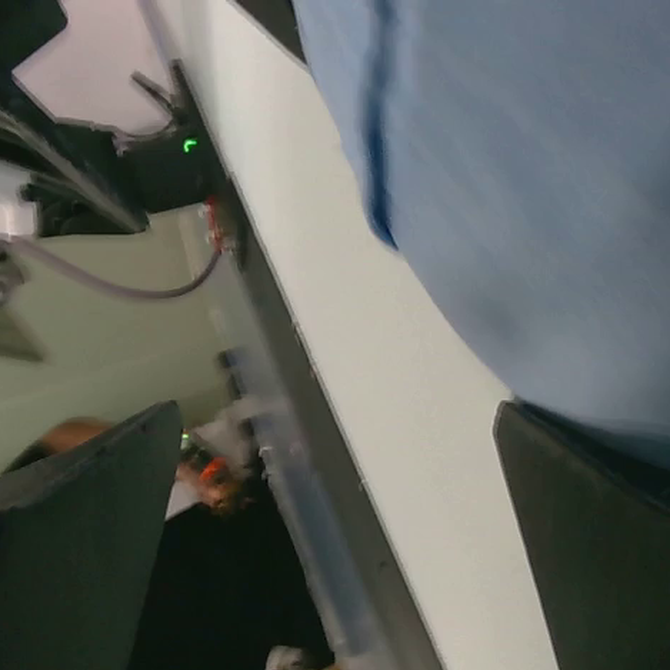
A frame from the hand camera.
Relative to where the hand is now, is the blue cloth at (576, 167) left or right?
Right, as far as I can tell.
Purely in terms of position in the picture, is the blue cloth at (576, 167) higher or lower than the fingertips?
In the picture, the blue cloth at (576, 167) appears higher than the fingertips.
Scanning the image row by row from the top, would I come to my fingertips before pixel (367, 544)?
Yes.
